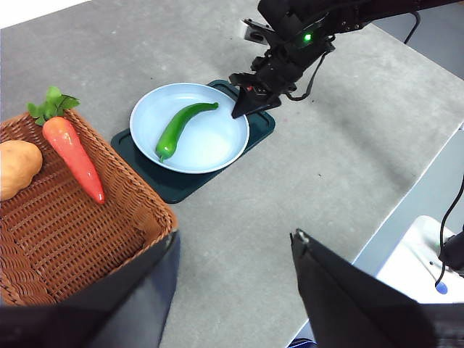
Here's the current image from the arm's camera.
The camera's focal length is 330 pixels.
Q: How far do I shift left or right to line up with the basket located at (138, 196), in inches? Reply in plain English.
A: The lateral offset of the basket located at (138, 196) from the gripper fingertips is 5.2 in to the left.
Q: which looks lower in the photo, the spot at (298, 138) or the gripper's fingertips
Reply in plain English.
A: In the photo, the gripper's fingertips appear lower than the spot at (298, 138).
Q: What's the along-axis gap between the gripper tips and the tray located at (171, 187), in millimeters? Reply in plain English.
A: In the pointing direction, the distance still to close between the jaws and the tray located at (171, 187) is 359 mm.
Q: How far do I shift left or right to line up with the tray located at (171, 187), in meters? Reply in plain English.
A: The lateral move that lines the hand up with the tray located at (171, 187) is 0.103 m to the left.
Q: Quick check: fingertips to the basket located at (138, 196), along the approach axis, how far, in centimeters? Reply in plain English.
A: Measured along the approach axis, the fingertips are short of the basket located at (138, 196) by 29.0 cm.
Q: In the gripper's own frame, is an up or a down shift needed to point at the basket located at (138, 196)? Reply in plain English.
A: To aim directly at the basket located at (138, 196), the end effector must shift, in its own frame, down.
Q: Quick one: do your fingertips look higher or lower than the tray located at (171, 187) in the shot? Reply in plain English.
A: The fingertips are lower in the shot.
